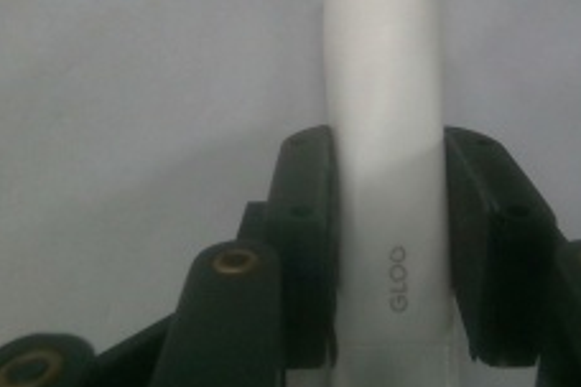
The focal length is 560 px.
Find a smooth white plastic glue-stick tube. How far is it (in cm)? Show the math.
Position in the image: (380, 118)
Opposite edges: (339, 176), (443, 175)
Span in pixels = sqrt((443 - 339)^2 + (176 - 175)^2) = 104 px
Actual span ≈ 1.6 cm
Depth = focal length * actual span / span in pixels = 560 * 1.6 / 104 = 8.6 cm
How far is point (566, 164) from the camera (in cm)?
13.0
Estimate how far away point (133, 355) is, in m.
0.065
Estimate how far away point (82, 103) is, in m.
0.110
